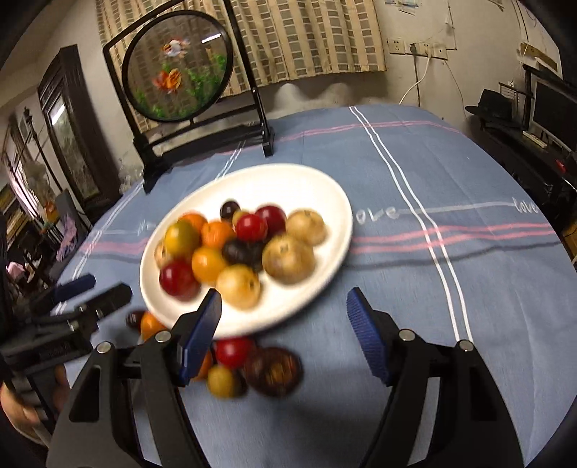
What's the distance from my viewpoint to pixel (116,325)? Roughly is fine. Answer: 21 cm
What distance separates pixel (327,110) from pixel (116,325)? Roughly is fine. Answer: 67 cm
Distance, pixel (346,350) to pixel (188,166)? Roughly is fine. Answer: 54 cm
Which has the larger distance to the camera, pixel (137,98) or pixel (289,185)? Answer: Pixel (137,98)
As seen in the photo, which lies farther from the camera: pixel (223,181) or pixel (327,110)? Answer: Pixel (327,110)
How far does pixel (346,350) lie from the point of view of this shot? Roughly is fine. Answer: 15 cm
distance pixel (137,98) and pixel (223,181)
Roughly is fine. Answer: 39 cm
